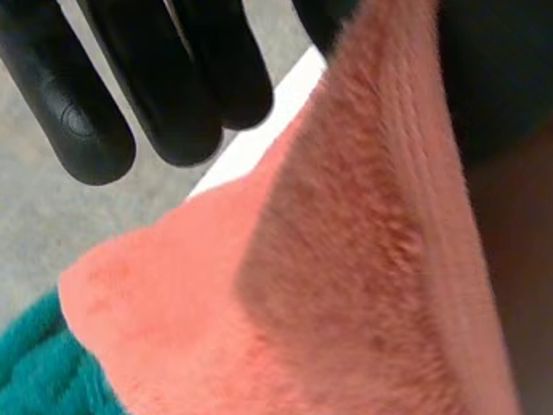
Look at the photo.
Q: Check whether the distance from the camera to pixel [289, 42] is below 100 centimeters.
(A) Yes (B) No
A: (A)
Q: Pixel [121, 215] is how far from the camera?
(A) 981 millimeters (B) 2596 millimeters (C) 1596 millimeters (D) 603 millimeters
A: (D)
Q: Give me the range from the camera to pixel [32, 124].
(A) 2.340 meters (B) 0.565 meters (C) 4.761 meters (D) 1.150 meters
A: (B)
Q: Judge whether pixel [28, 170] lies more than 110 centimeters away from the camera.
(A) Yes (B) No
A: (B)
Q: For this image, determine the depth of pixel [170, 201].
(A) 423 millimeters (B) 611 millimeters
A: (B)
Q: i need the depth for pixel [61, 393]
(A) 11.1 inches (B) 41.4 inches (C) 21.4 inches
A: (A)
